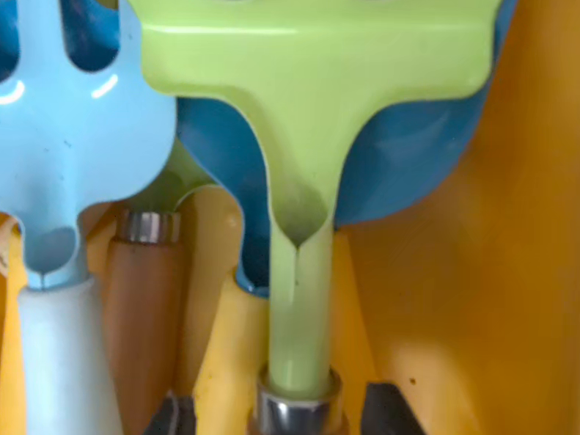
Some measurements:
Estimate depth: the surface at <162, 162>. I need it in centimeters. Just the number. 10.7
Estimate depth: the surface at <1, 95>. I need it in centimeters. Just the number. 10.7
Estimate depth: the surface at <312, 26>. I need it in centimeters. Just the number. 8.1
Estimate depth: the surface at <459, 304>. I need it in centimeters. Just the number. 14.2
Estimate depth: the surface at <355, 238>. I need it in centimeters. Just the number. 15.1
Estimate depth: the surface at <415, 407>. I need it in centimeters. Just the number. 15.1
